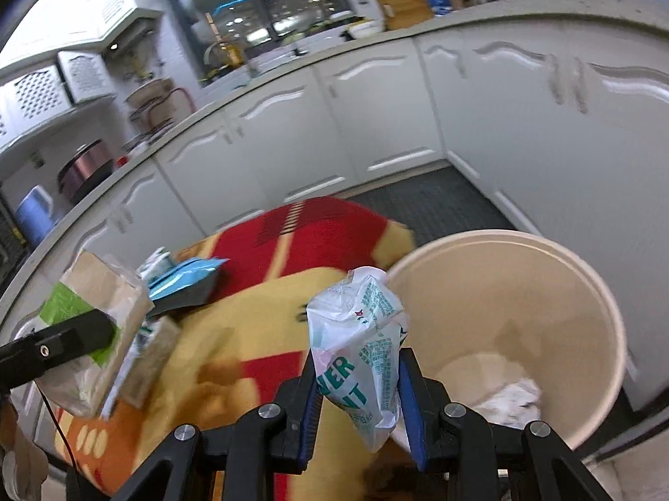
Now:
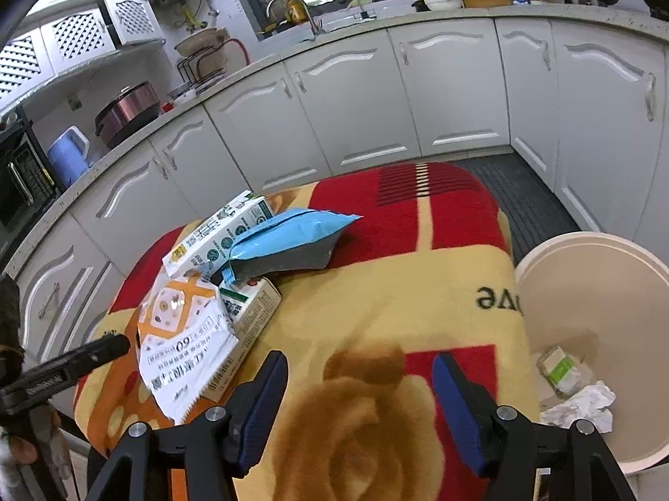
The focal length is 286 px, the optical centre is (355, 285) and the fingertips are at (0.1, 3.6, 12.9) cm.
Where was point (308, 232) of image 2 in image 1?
[187, 278]
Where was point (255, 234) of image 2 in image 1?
[158, 283]
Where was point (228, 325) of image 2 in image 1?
[139, 351]
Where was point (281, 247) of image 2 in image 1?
[170, 291]
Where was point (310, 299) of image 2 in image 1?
[196, 327]
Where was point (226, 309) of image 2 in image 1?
[139, 340]
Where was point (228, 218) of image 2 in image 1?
[145, 272]
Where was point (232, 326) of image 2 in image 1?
[142, 352]
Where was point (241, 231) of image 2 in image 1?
[154, 281]
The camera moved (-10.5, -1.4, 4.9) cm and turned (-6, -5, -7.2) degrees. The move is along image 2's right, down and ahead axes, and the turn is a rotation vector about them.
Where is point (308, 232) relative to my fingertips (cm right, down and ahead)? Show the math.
Match in image 1: (187, 278)
Lens distortion: too large to triangulate
Estimated depth ~ 21.0 cm
Right of the camera ~ -3.6 cm
Down from the camera ~ -4.0 cm
Offset = (right, down, depth) - fingertips = (-3.6, -4.0, 21.0) - (0.1, 3.6, 12.9) = (-3.7, -7.6, 8.1) cm
Between the fingers? no
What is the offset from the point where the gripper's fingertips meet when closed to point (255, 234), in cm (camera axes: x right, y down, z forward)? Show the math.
Match in image 1: (158, 283)
Lens distortion: too large to triangulate
Estimated depth ~ 22.0 cm
Right of the camera ~ -8.2 cm
Down from the camera ~ -4.2 cm
Offset = (right, down, depth) - fingertips = (-8.2, -4.2, 22.0) - (0.1, 3.6, 12.9) = (-8.3, -7.8, 9.1) cm
Between the fingers? no
